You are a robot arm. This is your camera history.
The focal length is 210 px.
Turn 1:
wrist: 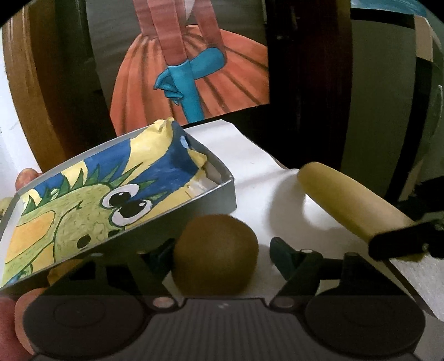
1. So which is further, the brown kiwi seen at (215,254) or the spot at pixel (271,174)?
The spot at pixel (271,174)
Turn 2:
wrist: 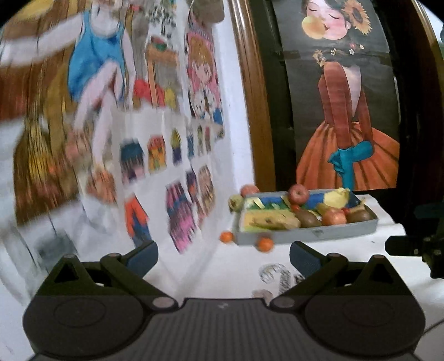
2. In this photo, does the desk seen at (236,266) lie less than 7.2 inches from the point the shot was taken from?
No
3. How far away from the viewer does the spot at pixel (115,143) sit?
7.8 inches
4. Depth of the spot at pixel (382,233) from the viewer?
15.4 inches
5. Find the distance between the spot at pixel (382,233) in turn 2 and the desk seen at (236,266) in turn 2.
14.5 inches
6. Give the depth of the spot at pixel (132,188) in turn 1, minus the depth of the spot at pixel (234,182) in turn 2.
-19.2 inches
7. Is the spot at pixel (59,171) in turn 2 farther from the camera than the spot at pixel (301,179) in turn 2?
No
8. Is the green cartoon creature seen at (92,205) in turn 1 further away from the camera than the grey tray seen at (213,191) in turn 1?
Yes
